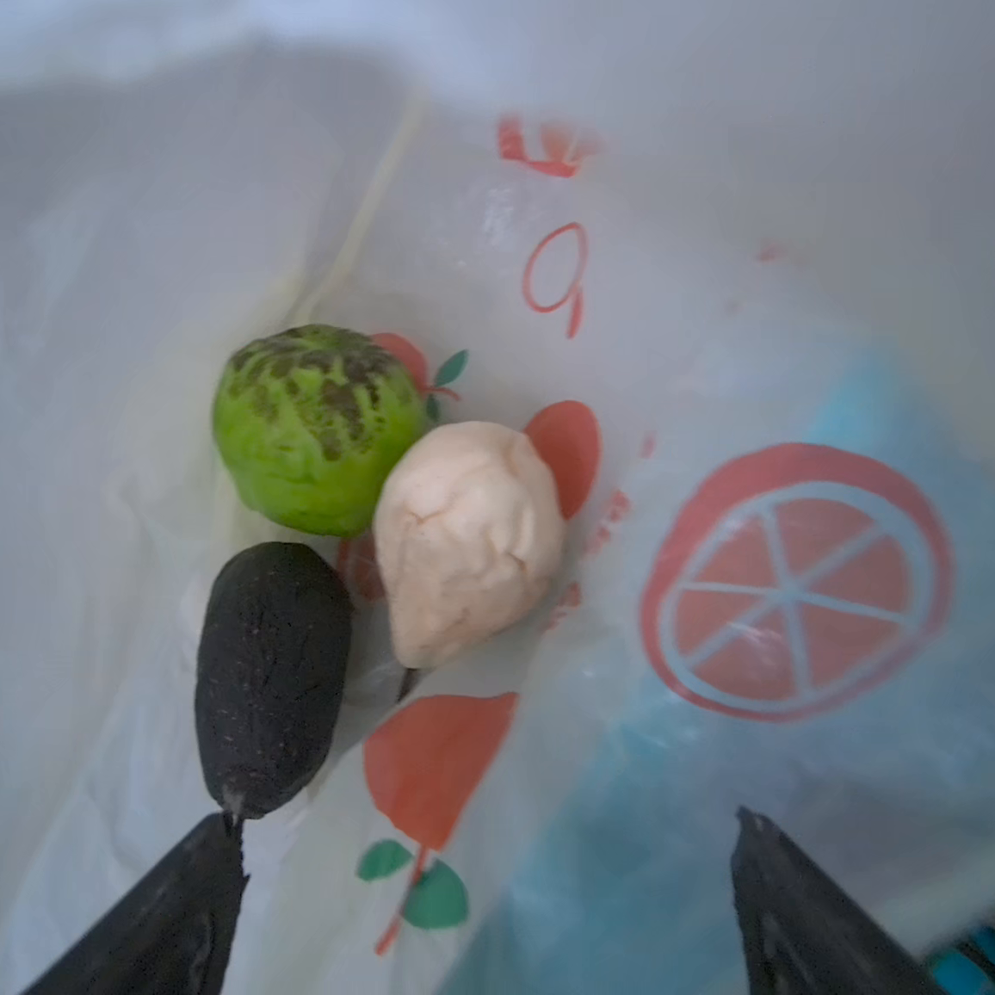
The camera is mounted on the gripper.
In the end effector's own frame, reaching the green fruit takes a move of 5.9 cm to the left, 2.5 cm up and 12.0 cm forward.
